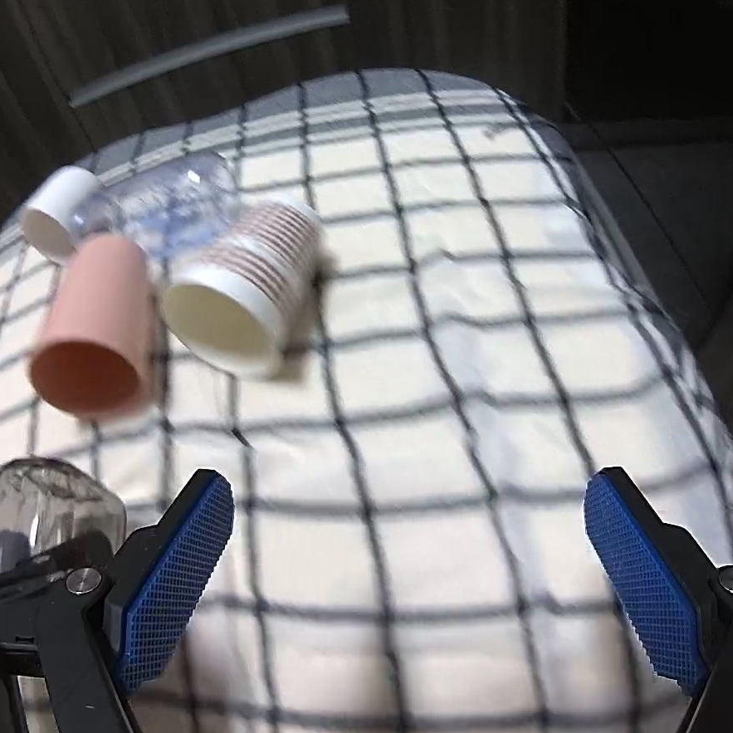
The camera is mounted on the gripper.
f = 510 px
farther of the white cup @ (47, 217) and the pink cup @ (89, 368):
The white cup
